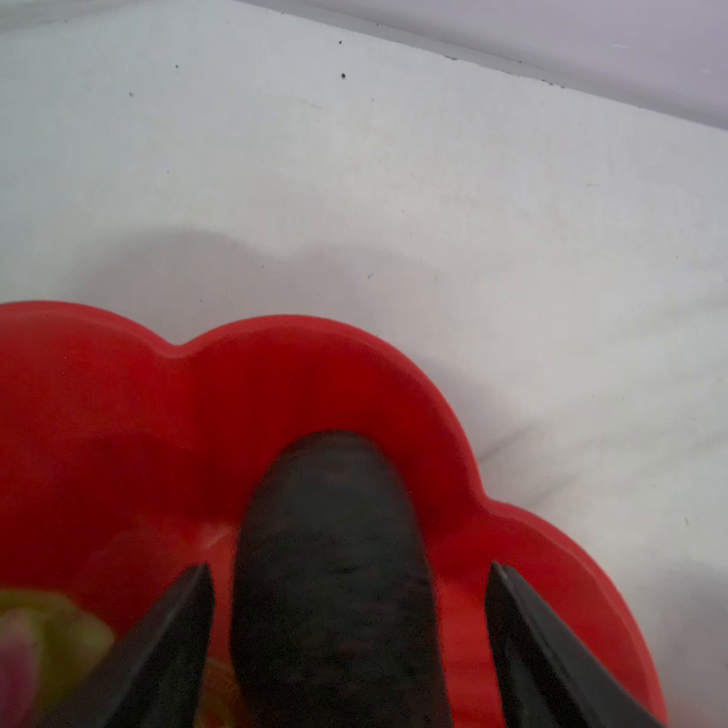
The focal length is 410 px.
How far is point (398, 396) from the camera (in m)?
0.111
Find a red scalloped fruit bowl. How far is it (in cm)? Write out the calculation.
Location: (42, 448)
Endpoints: (219, 658), (239, 322)
Size in the image = √((239 − 219)² + (658 − 322)²) = 337 px
Physical size ≈ 10.4 cm
Depth = focal length × physical size / size in the image = 410 × 10.4 / 337 = 12.7 cm
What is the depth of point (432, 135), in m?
0.189
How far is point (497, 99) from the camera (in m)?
0.197
